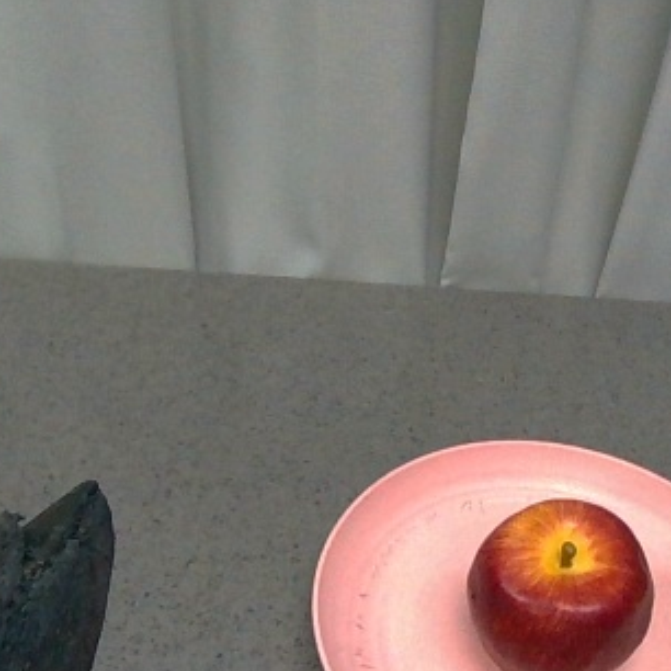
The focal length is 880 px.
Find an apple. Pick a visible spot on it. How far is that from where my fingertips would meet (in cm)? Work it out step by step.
Where the fingertips would meet: pixel (475, 510), depth ≈ 10.2 cm
Apple: pixel (560, 590), depth ≈ 36.2 cm
Forward = object depth - fingertip depth = 36.2 - 10.2 = 26.0 cm
Right of the fingertips ≈ 6.2 cm
Down from the fingertips ≈ 8.1 cm
Total distance = √(forward² + right² + down²) = √(26.0² + 6.2² + 8.1²) = 27.9 cm
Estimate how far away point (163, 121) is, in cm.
64.8
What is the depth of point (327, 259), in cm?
70.7
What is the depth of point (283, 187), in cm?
67.8
